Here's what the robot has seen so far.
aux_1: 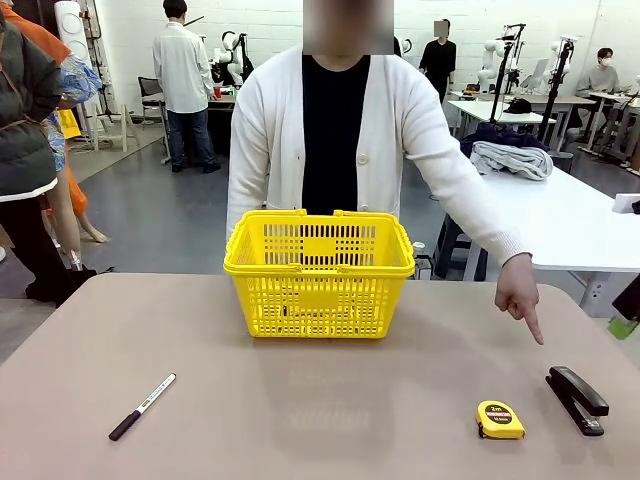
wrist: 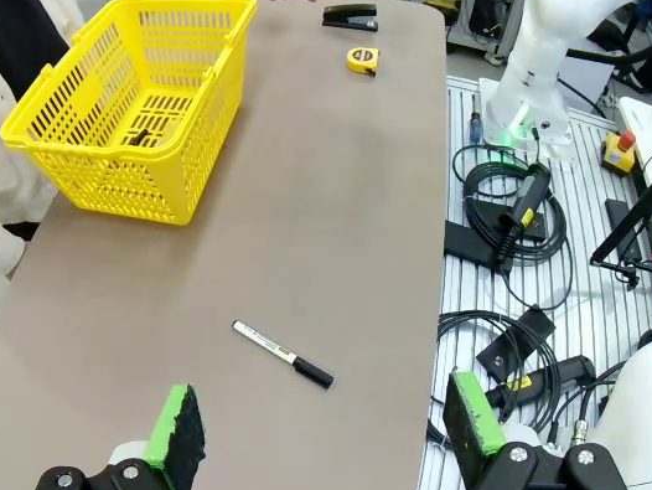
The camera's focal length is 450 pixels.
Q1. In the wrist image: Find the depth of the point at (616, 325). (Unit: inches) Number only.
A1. 28.1

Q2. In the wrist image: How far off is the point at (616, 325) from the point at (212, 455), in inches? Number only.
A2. 28.7

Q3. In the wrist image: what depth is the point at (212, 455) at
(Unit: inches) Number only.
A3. 17.7

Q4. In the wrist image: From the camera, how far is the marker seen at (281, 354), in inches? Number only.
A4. 20.2

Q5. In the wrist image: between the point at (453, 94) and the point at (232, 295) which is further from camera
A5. point at (453, 94)

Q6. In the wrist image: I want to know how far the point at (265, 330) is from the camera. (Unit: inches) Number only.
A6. 21.0

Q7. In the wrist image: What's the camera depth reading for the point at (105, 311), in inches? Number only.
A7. 20.9

